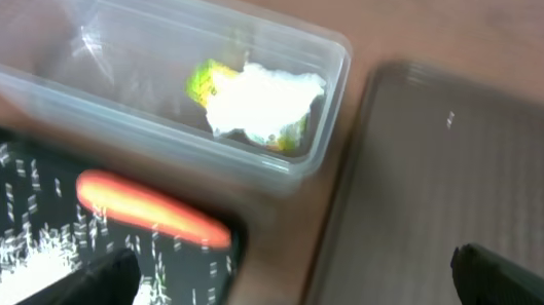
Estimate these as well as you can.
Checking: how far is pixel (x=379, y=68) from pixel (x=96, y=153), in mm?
329 mm
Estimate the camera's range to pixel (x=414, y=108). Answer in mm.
377 mm
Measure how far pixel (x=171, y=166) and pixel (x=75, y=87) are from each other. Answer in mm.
143 mm
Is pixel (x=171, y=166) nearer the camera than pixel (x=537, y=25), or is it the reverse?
pixel (x=171, y=166)
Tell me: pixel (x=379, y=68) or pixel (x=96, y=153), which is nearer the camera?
pixel (x=96, y=153)
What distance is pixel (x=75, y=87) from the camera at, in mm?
373 mm
